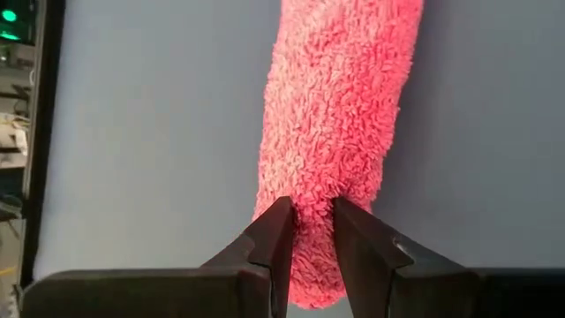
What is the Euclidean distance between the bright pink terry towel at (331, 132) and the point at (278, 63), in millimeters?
36 mm
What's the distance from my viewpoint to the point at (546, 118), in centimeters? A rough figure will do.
12 cm
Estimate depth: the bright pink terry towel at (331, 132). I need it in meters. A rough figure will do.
0.10 m
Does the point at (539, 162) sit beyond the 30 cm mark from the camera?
Nope
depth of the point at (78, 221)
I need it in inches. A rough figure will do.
17 in
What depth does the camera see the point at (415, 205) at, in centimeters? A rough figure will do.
15 cm
